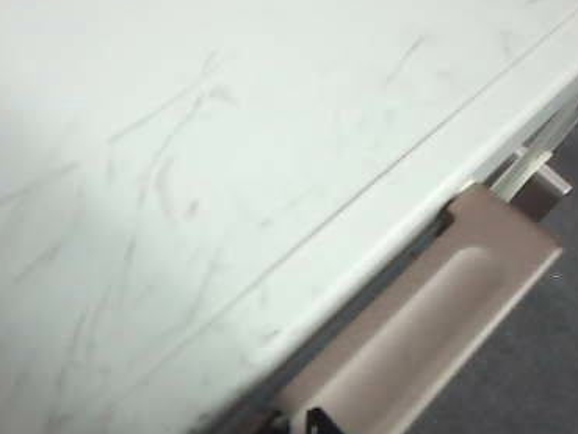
Question: Give me the range from the camera to the spot at [345, 187]. No need to be exact. Tell me briefly.
Answer: About 0.15 metres from the camera.

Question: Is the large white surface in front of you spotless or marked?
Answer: It is marked with faint grey streaks and smudges.

Question: Checking: how far is the spot at [28, 116] from the spot at [534, 249]? No need to be exact. Tell me briefly.
Answer: 0.11 metres or so.

Question: Distance from the spot at [428, 332] to the spot at [115, 268]? No need to be exact. Tell me briefly.
Answer: Close to 0.07 metres.

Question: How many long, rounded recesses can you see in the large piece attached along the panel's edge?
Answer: Just one.

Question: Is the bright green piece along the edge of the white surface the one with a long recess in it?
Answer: That piece is pinkish-brown, not green.

Question: At what distance from the camera does the spot at [428, 332] appear? No need to be exact. Tell me briefly.
Answer: 0.15 metres.

